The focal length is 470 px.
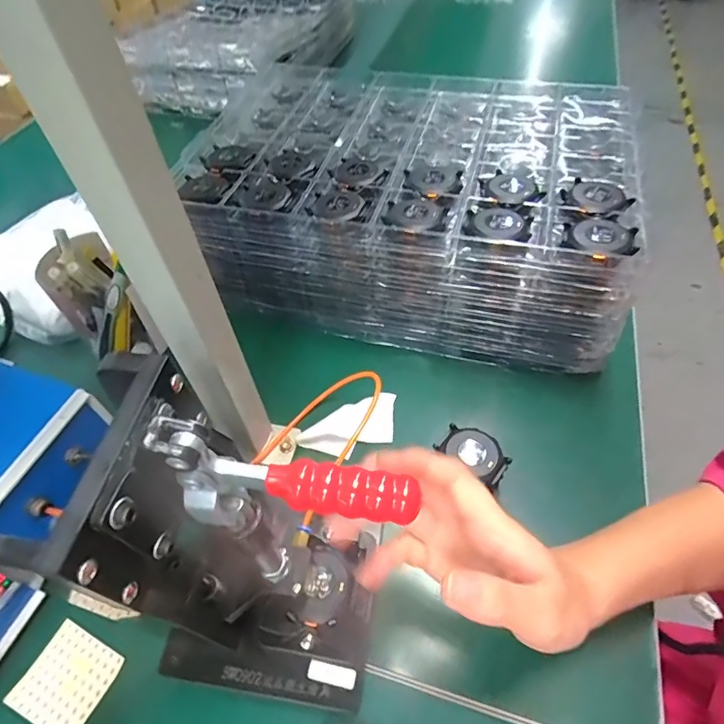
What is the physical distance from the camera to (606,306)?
0.388 meters

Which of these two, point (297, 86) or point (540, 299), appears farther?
point (297, 86)

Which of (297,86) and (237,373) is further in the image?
(297,86)

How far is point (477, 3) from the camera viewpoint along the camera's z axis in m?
1.182

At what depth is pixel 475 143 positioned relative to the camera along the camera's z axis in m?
0.488

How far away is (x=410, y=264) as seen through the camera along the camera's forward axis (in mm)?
415

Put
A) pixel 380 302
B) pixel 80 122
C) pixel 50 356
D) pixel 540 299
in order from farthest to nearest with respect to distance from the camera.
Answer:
pixel 50 356 > pixel 380 302 > pixel 540 299 > pixel 80 122

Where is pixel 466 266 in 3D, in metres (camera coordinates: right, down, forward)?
(0.088, -0.081, 0.402)

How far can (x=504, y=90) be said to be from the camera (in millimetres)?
551

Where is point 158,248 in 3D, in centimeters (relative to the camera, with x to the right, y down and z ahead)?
(-10.2, -5.7, 23.7)

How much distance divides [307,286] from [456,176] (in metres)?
0.176

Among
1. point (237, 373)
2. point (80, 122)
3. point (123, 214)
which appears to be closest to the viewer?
point (80, 122)

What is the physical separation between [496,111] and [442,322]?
0.258 metres

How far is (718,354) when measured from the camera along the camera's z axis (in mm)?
1336

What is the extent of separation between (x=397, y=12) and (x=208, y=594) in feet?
4.692

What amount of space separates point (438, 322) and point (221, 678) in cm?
33.2

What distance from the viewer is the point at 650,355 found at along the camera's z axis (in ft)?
4.410

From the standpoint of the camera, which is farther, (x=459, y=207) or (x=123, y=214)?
(x=459, y=207)

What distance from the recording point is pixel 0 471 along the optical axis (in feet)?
1.021

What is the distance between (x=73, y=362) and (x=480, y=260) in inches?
16.92

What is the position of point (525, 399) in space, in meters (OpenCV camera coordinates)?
(0.169, 0.039, 0.488)

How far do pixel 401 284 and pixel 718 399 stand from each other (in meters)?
1.195

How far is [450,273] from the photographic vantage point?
1.357ft
